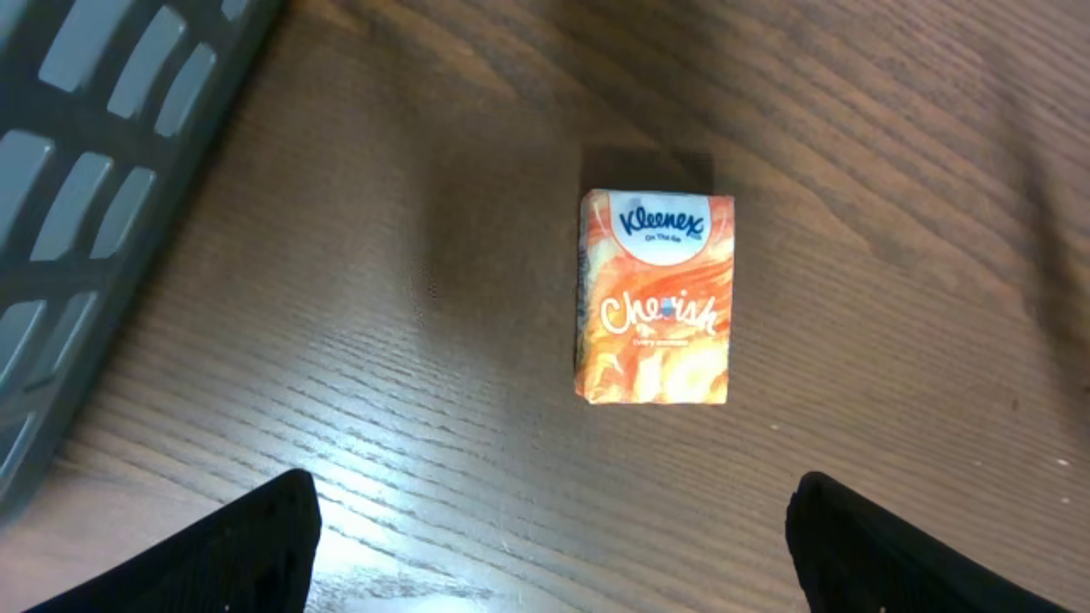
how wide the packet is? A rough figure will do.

roughly 5cm

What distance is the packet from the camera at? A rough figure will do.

I'd estimate 19cm.

